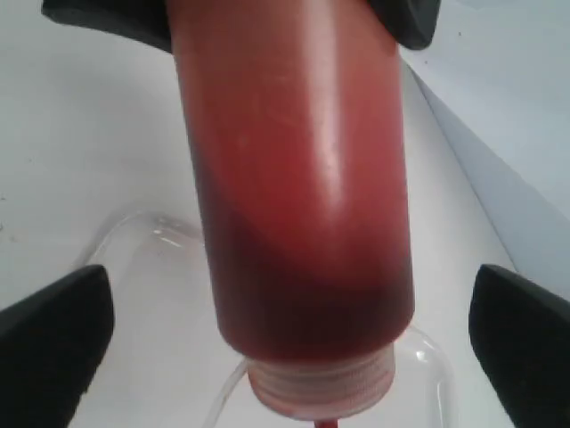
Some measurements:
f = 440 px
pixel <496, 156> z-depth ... 0.506 m
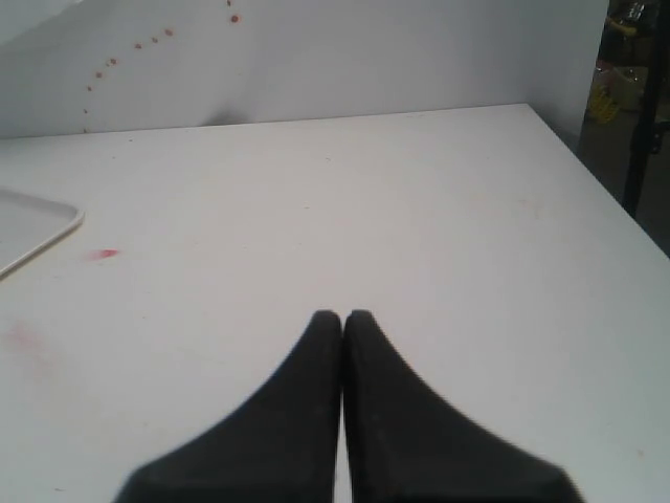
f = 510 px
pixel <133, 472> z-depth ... 0.291 m
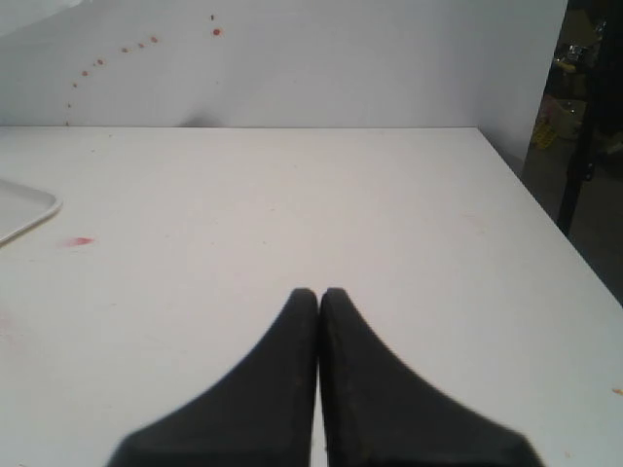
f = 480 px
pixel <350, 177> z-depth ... 0.602 m
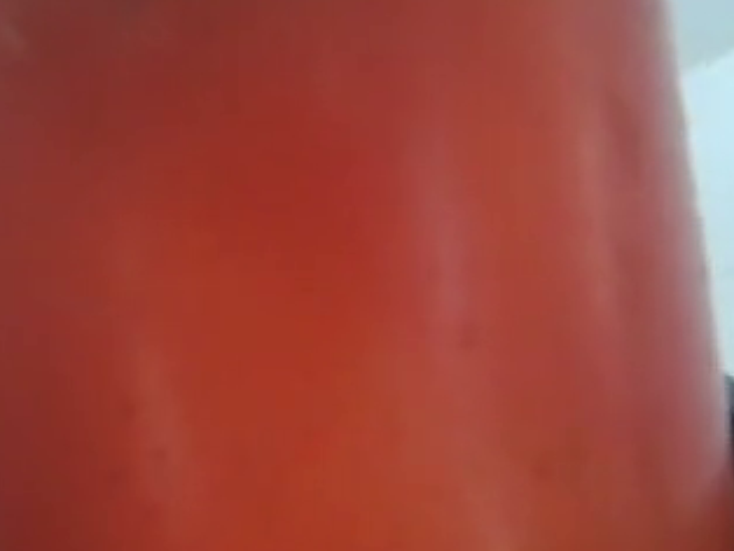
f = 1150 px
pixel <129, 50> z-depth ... 0.070 m
